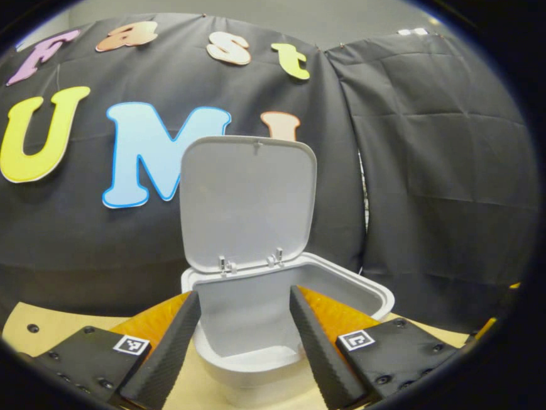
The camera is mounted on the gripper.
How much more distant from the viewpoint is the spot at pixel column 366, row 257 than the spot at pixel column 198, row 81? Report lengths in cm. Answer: 27.3
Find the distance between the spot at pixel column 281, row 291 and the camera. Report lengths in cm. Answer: 30.2
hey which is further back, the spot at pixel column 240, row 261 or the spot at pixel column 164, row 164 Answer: spot at pixel column 164, row 164
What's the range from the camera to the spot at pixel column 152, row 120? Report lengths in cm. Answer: 43.1
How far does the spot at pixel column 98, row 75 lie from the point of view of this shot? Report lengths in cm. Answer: 30.5
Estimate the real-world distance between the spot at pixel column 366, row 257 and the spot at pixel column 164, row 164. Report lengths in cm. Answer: 85.7
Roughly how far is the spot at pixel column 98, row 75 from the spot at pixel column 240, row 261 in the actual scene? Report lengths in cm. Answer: 72.0
